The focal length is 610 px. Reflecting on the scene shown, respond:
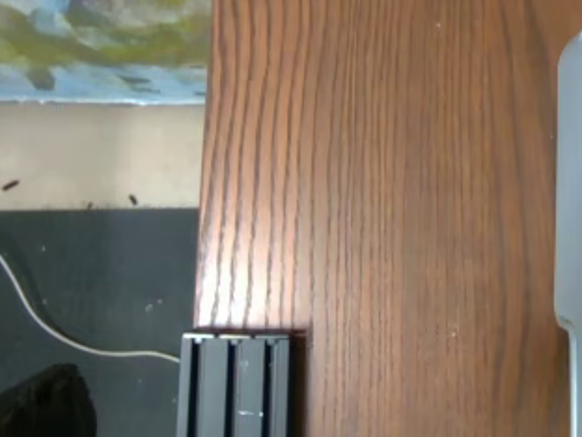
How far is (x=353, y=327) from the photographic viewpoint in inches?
13.58

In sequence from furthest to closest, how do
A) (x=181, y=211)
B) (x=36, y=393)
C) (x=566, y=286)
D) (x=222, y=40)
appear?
(x=181, y=211) > (x=222, y=40) > (x=566, y=286) > (x=36, y=393)

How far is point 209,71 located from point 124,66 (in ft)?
2.33

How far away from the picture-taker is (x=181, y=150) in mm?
1360

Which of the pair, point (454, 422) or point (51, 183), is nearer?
point (454, 422)

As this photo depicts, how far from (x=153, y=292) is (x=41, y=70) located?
0.50 meters

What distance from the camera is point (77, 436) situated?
0.10m

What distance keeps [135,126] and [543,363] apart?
119.5 centimetres

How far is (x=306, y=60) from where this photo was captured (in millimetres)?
367

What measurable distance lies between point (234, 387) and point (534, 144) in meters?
0.22

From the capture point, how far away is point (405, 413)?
33.5 cm

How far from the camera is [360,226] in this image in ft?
1.15

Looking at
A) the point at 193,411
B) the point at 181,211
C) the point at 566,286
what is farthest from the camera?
the point at 181,211

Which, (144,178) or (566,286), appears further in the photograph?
(144,178)

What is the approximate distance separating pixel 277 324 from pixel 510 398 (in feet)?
0.45

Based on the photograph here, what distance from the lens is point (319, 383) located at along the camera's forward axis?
1.131ft

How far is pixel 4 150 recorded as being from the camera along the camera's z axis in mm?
1423

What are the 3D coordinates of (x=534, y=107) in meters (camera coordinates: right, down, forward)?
(0.144, -0.065, 0.340)

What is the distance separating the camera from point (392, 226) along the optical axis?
1.139ft

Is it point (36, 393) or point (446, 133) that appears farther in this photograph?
point (446, 133)

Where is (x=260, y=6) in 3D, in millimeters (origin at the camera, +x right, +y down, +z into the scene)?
(-19, -132, 376)

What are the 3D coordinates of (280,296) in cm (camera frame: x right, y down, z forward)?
(-0.5, 4.4, 35.4)

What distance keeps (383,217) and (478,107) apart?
0.09m
